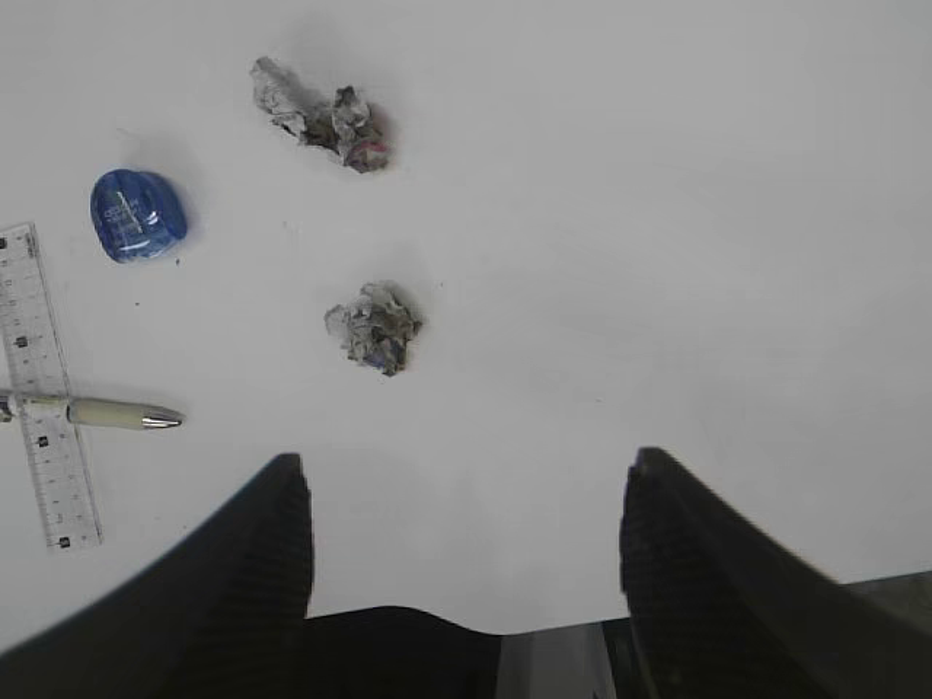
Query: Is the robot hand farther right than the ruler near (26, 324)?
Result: Yes.
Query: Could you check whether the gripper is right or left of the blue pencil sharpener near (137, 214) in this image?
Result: Right.
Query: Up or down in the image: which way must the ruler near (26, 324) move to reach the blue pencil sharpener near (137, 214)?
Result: Up.
